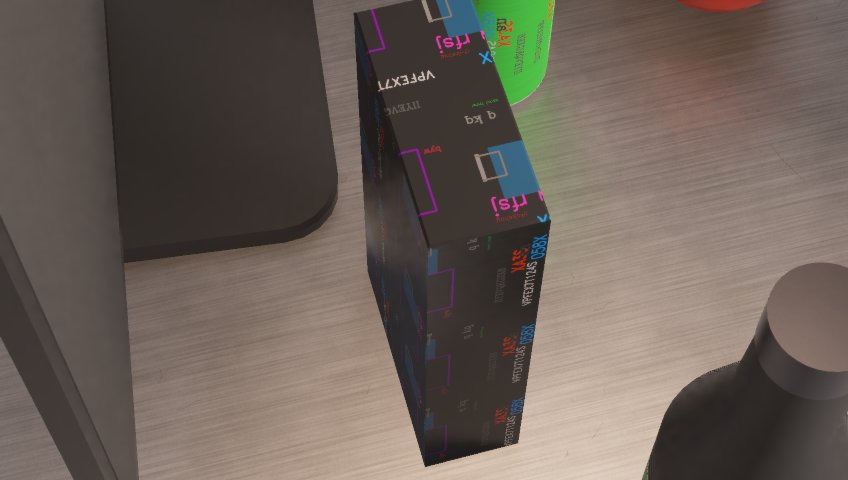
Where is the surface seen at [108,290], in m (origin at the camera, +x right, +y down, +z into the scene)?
(-0.099, 0.016, 0.509)

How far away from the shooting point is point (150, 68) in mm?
703

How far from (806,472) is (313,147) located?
301 millimetres

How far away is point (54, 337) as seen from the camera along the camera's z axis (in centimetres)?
39.1

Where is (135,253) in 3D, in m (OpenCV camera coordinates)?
(-0.117, 0.005, 0.661)

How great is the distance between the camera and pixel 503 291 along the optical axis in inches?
20.09

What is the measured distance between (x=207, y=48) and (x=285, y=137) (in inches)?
2.29

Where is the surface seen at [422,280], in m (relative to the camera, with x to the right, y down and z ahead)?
(0.000, 0.012, 0.502)

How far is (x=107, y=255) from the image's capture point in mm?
518

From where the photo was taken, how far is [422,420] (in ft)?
1.95

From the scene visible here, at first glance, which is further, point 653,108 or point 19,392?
point 653,108

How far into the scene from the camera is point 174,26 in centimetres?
71.4

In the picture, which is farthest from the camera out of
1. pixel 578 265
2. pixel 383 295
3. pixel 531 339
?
pixel 578 265

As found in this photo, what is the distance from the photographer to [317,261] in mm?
669

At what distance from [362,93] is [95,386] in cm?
14.5

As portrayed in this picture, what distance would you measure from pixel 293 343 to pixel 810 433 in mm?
272

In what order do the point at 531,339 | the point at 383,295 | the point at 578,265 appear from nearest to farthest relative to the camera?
the point at 531,339, the point at 383,295, the point at 578,265

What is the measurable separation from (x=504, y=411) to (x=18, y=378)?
0.20 metres

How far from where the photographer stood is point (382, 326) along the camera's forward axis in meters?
0.66

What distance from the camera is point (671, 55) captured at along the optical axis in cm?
72.0

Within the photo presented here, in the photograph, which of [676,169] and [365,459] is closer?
[365,459]

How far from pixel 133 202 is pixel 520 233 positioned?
9.52 inches

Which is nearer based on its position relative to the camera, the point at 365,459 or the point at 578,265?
the point at 365,459
